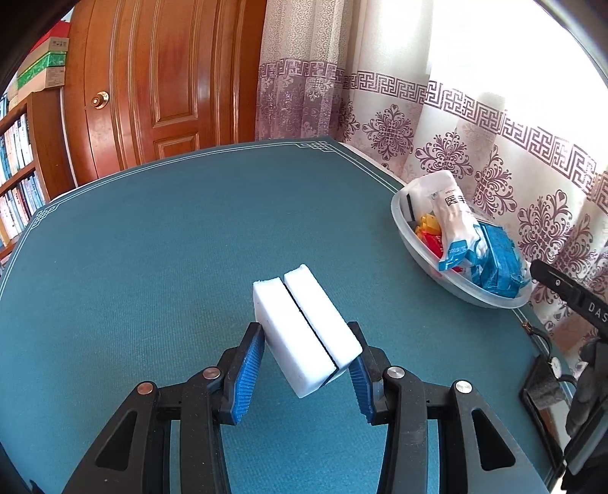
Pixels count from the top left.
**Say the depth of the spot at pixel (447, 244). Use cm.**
19.2

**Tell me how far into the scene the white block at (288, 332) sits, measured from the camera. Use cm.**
9.1

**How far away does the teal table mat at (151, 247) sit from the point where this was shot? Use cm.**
21.6

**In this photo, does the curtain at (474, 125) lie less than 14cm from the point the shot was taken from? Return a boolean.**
False

